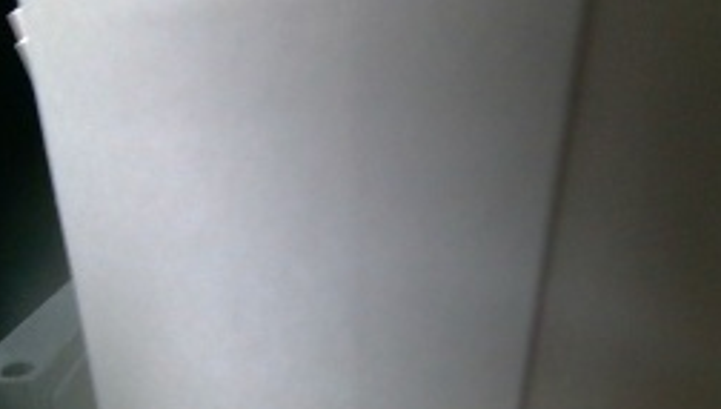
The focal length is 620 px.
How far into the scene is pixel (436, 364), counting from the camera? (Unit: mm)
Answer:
Approximately 48 mm.
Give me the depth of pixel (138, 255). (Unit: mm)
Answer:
Approximately 53 mm.
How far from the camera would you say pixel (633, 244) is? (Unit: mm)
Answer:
Approximately 45 mm.
